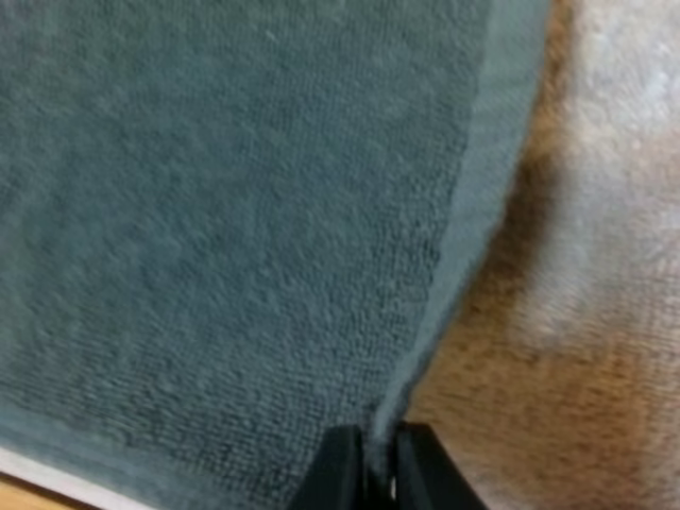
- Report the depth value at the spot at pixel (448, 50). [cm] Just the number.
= 13.7
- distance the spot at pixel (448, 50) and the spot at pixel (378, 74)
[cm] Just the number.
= 1.5
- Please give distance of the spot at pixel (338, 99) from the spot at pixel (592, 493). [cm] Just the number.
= 10.8
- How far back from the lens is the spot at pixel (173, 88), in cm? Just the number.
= 15.4
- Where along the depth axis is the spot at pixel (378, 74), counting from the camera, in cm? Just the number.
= 14.0
